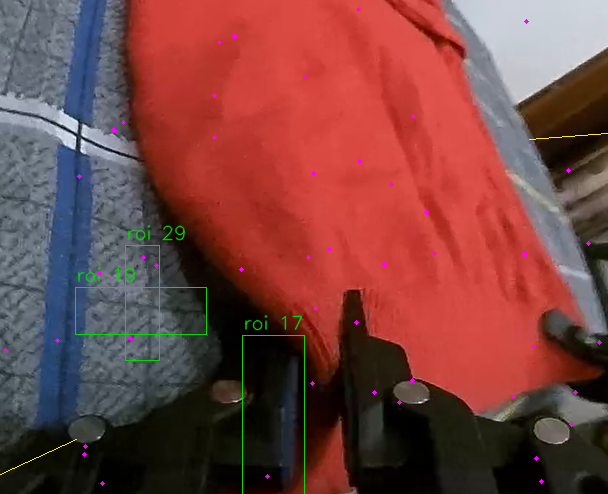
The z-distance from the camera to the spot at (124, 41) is 0.119 m.
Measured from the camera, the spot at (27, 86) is 0.089 m away.
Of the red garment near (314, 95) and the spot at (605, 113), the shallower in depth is the red garment near (314, 95).
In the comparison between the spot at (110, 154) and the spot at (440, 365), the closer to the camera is the spot at (110, 154).
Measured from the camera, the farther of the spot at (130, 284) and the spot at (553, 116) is the spot at (553, 116).
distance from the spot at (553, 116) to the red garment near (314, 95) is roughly 1.222 m
